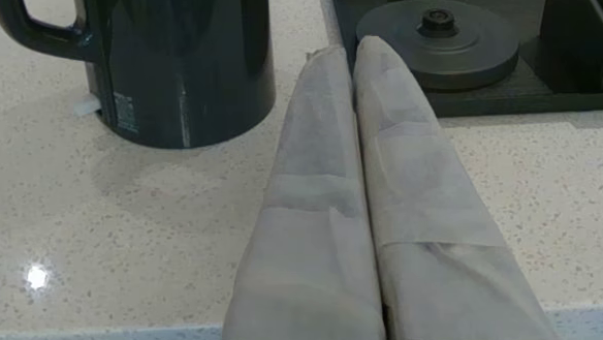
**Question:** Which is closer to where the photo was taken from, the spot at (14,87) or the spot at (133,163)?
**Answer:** the spot at (133,163)

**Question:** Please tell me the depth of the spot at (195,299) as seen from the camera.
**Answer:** approx. 38.2 centimetres

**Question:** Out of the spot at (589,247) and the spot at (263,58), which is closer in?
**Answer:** the spot at (589,247)

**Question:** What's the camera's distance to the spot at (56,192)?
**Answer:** approx. 45.1 centimetres

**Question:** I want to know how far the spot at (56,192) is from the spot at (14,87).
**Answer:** approx. 15.1 centimetres

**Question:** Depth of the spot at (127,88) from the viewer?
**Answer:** approx. 46.2 centimetres

